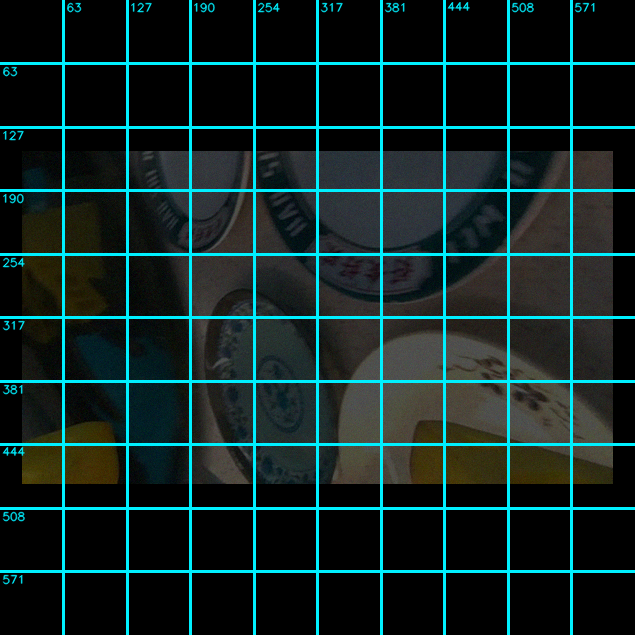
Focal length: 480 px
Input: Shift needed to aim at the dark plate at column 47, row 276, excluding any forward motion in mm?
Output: 70 mm to the left, then 1 mm up
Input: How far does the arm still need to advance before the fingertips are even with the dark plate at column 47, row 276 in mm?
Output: 71 mm
